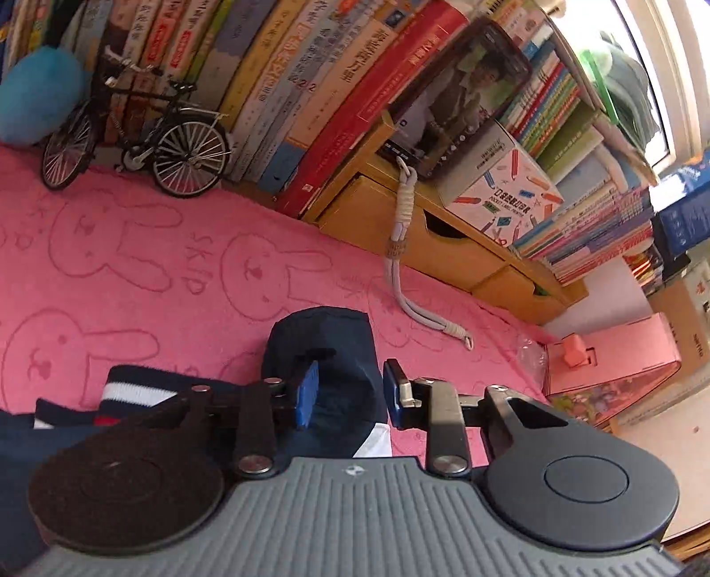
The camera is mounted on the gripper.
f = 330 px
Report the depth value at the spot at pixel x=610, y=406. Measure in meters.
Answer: 0.428 meters.
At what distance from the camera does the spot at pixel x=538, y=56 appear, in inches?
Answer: I'd estimate 8.8 inches.
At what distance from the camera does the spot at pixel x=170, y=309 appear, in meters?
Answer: The spot at pixel x=170, y=309 sits about 0.187 meters away.
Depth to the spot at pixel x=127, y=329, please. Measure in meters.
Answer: 0.162 meters, roughly.
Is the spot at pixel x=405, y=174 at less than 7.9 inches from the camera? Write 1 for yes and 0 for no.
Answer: 0
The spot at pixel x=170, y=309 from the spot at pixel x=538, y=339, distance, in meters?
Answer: Straight line: 0.549 meters.
